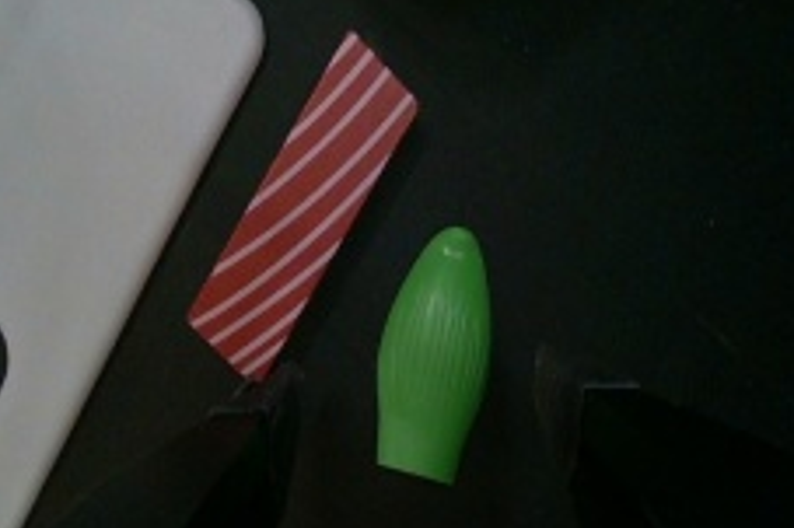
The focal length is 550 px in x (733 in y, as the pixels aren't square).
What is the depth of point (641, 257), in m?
0.17
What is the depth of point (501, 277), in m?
0.17
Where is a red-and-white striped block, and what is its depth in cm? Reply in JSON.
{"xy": [309, 204], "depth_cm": 15.8}
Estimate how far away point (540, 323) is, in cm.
17.0
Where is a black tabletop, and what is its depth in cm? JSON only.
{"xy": [676, 82], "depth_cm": 16.9}
